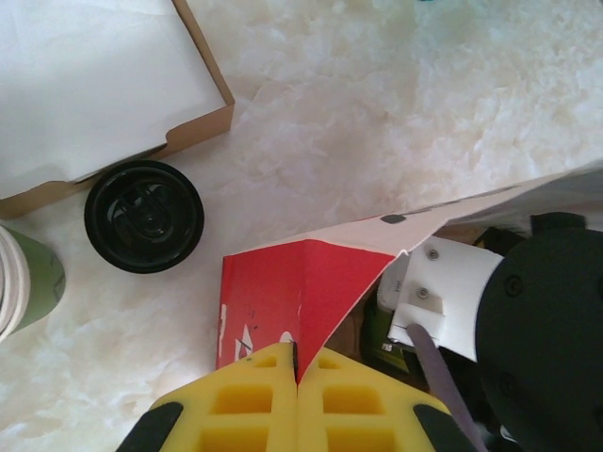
(1) After the wrist spins the camera 360 degrees about its viewing axis, where does the black round lid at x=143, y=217 appear, right or left?
Solution: left
(2) Reading the photo left to right like a line of English text, do you come to the black round lid before or after the photo's centre?
Solution: before
(3) Ignoring the half of the frame that the part of the cardboard box at x=191, y=132 is missing from, which half remains to look at, right or left?
Solution: left
